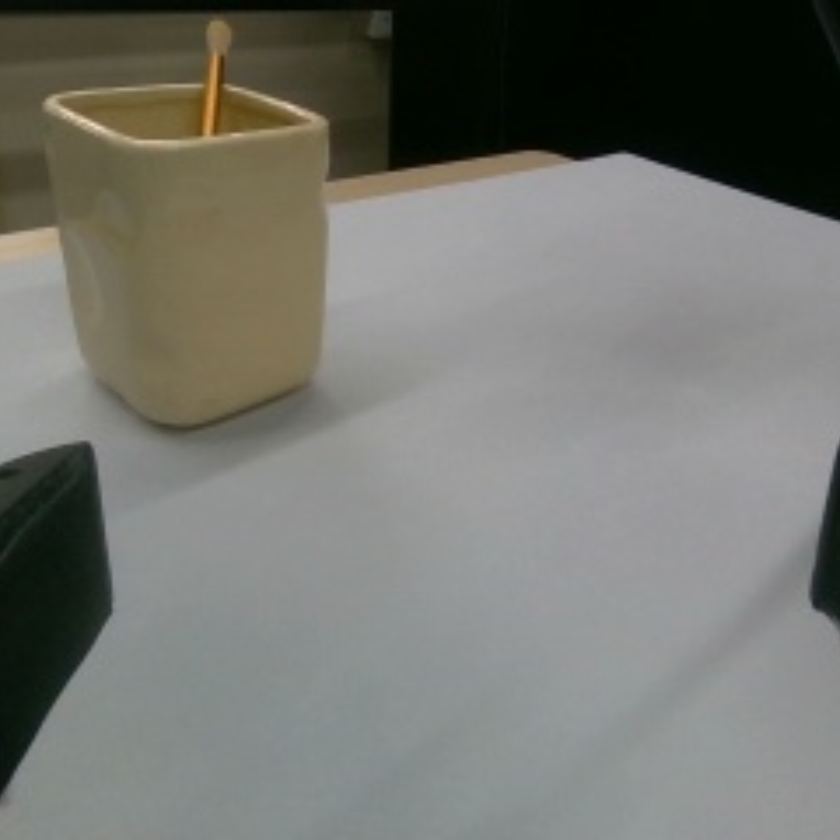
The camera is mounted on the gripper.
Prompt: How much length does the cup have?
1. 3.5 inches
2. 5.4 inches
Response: 2.

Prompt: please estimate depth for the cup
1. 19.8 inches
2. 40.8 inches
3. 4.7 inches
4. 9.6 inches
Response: 4.

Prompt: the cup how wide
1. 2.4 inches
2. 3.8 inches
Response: 2.

